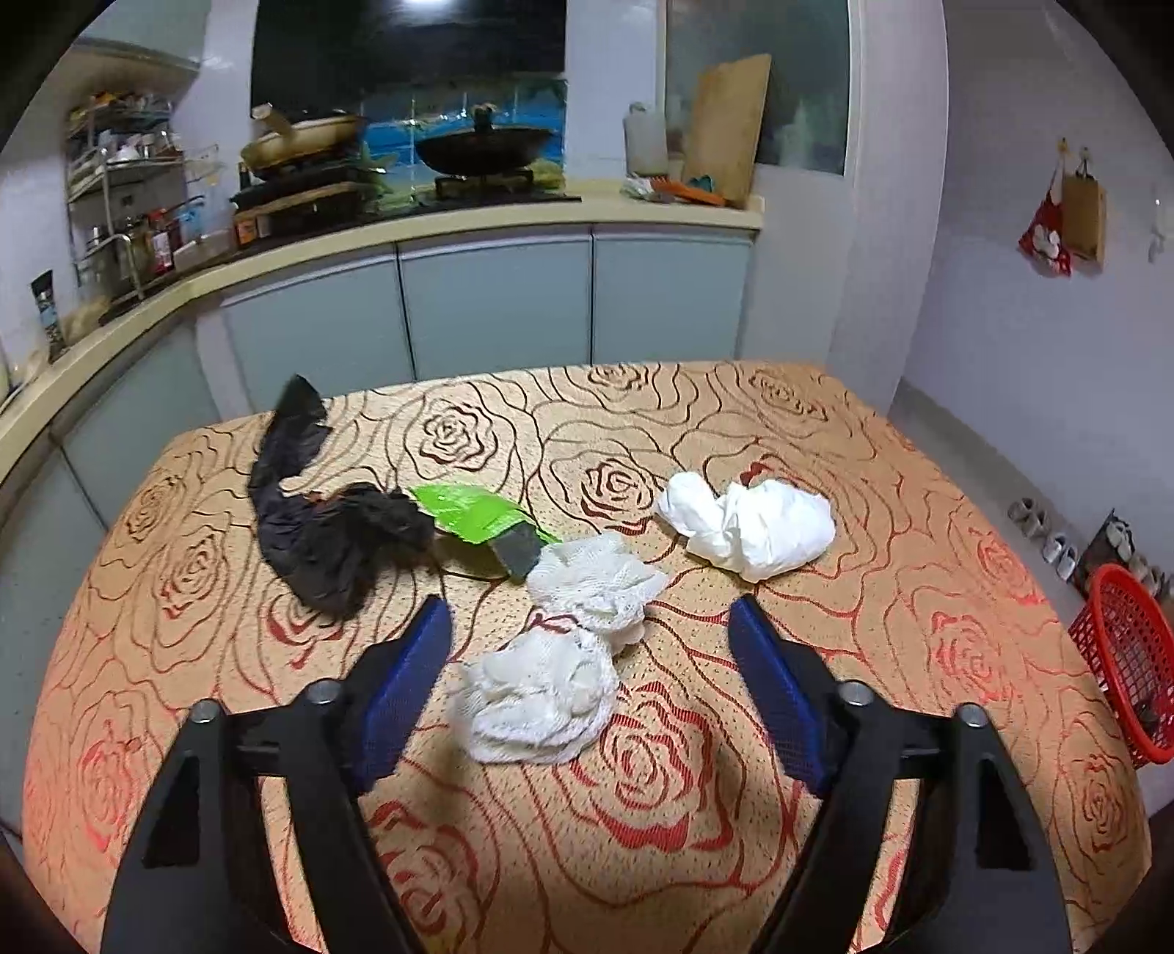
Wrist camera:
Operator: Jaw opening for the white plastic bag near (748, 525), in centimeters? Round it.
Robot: roughly 4 centimeters
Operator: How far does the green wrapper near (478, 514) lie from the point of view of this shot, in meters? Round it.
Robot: Its depth is about 0.18 meters.
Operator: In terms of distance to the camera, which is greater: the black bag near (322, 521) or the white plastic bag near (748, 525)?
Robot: The white plastic bag is further.
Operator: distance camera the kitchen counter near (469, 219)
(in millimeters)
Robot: The camera is 676 millimeters from the kitchen counter near (469, 219).
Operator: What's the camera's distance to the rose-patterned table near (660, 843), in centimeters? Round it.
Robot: Looks like 11 centimeters.
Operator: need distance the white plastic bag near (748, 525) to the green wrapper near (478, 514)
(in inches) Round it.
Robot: Close to 4 inches.
